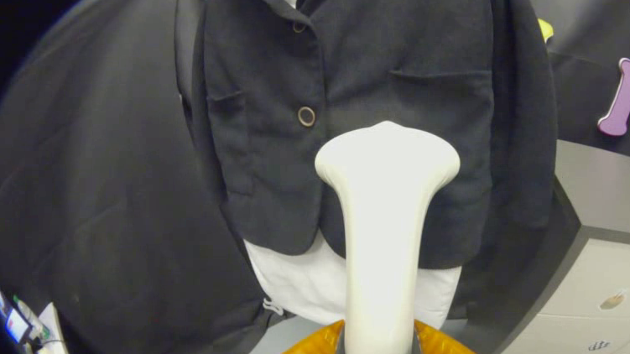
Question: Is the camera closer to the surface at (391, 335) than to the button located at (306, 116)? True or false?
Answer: true

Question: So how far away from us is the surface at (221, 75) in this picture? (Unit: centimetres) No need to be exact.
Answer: 28

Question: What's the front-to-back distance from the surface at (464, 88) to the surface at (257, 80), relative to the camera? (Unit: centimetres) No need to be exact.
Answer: 8

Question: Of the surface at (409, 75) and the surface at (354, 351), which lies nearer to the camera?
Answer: surface at (354, 351)

